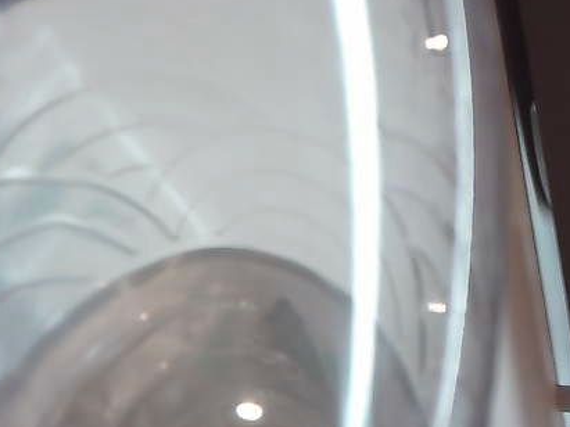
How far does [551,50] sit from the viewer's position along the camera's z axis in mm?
497

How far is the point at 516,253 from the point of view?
20.15 inches

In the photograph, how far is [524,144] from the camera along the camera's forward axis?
0.552 meters

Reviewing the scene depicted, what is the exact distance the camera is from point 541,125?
514 millimetres

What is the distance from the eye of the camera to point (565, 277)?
52.7 centimetres

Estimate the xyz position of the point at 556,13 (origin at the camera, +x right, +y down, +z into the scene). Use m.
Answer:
(0.210, -0.155, 0.489)

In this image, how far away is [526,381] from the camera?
1.647ft

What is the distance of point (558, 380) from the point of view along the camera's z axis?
56.8cm

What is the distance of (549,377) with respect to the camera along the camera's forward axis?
1.807 ft

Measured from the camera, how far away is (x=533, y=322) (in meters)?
0.529
